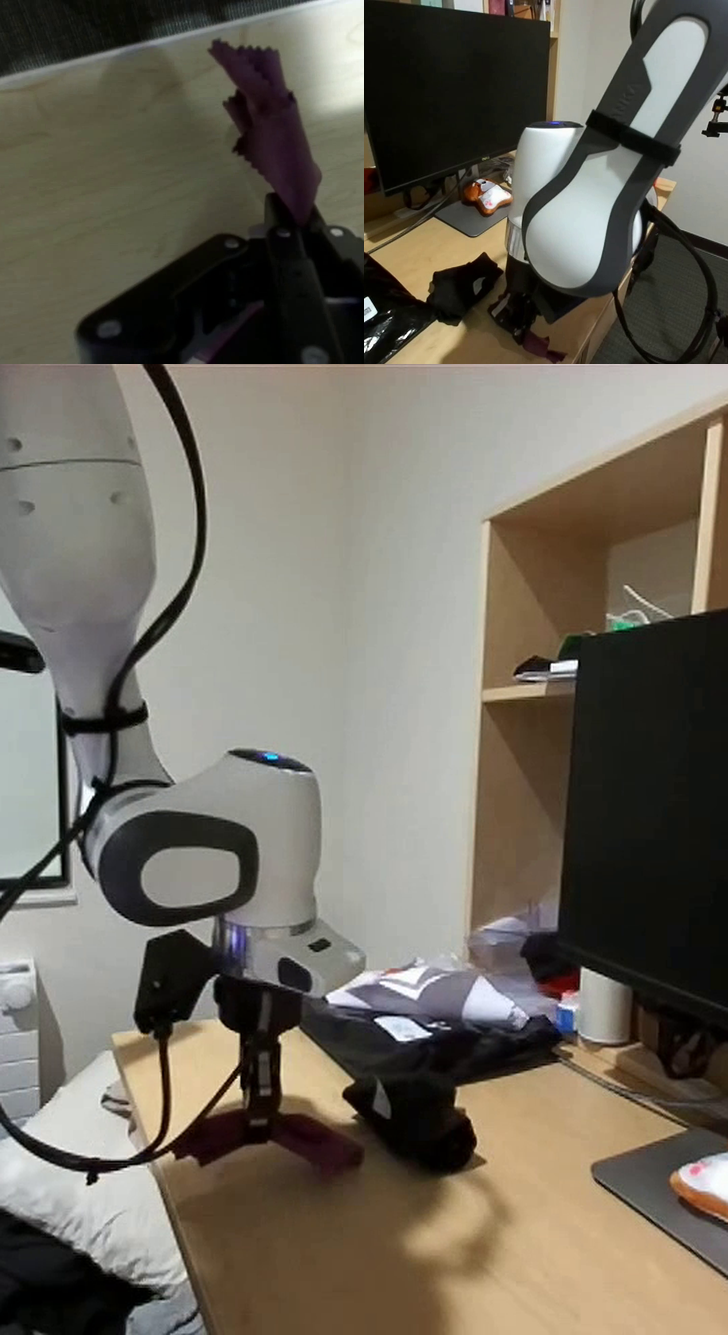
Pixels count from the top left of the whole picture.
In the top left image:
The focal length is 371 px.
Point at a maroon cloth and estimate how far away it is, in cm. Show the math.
Pixel: (278, 141)
Opposite edges: (237, 47), (299, 225)
Apparent size = sqrt((299 - 237)^2 + (225 - 47)^2) = 188 px
Real size ≈ 7.2 cm
Distance from the camera = focal length * real size / apparent size = 371 * 7.2 / 188 = 14.2 cm
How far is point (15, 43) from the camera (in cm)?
15.7
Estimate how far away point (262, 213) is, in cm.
20.0
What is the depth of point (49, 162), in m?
0.174
